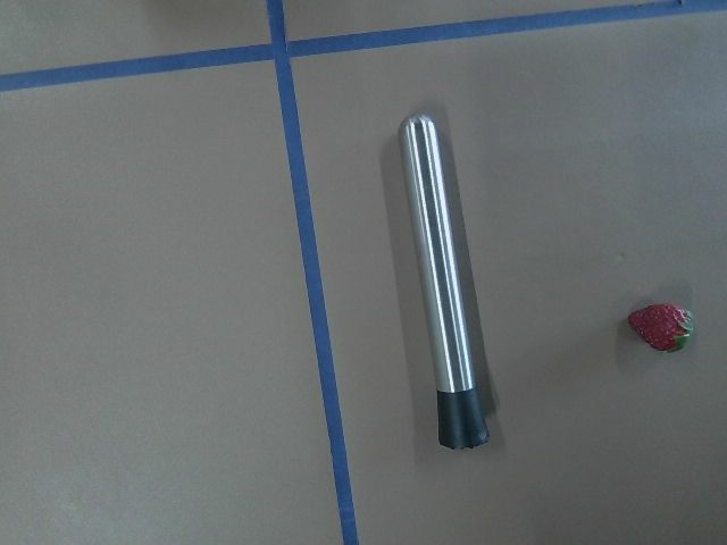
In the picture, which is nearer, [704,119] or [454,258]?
[454,258]

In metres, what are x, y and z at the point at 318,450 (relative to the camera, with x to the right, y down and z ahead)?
(-0.030, 0.114, 0.345)

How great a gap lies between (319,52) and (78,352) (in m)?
0.242

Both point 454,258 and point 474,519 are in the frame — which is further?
point 474,519

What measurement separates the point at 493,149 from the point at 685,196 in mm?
135

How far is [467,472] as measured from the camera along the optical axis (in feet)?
1.157

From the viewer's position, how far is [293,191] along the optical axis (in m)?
0.336

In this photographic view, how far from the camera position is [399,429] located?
348mm

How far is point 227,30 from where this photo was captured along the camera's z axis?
329 millimetres

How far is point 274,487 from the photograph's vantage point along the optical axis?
0.344 meters

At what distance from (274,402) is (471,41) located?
0.870 feet

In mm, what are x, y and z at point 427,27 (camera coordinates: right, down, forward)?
(41, -158, 337)

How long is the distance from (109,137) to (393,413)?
0.251 m

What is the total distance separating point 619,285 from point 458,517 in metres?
0.189

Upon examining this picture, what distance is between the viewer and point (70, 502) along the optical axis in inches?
13.22

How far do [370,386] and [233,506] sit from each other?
11.8 centimetres

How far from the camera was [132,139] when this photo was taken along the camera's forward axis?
1.076 ft

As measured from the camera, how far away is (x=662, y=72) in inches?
13.73

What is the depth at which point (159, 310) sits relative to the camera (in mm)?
334

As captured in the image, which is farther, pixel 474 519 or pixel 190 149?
pixel 474 519

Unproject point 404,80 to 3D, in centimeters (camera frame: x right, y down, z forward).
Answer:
(2.6, -12.5, 33.8)
